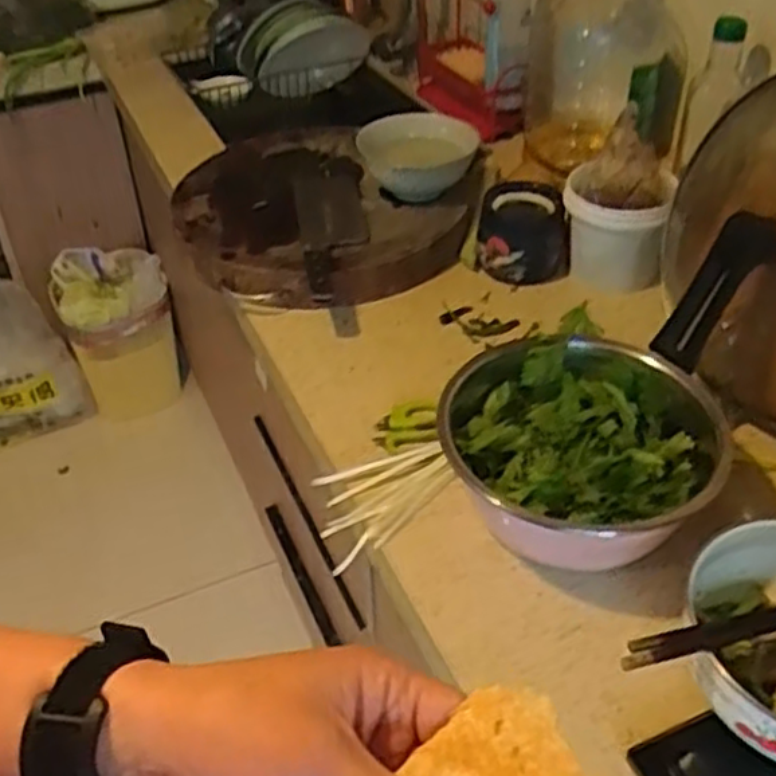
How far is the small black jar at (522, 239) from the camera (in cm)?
104.3
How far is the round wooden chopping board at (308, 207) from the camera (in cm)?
114.1
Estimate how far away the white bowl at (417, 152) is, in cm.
113.2
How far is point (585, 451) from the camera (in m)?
0.689
